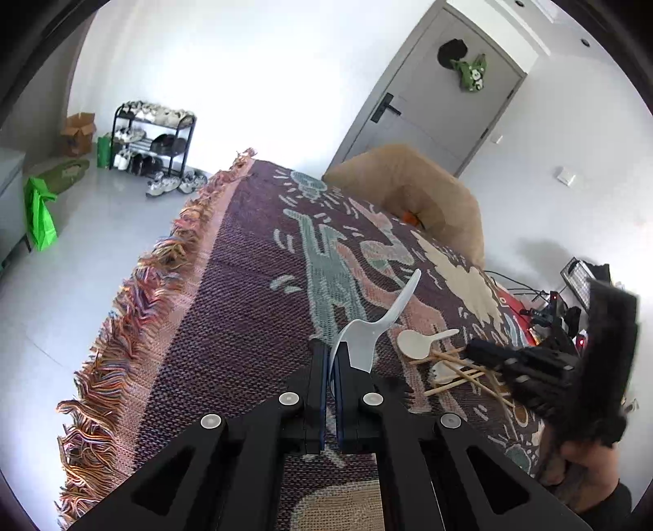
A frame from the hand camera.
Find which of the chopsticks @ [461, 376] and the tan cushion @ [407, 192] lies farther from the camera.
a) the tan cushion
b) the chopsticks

a

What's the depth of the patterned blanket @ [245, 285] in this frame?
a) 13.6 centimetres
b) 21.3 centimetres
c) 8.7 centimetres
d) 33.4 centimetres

b

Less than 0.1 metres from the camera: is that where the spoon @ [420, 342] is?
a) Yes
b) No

b

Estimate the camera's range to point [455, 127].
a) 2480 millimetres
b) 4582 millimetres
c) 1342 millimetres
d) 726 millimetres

c

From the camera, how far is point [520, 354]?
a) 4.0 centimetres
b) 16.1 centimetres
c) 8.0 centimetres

b

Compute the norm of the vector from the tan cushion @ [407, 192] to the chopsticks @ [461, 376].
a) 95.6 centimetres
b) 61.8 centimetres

b

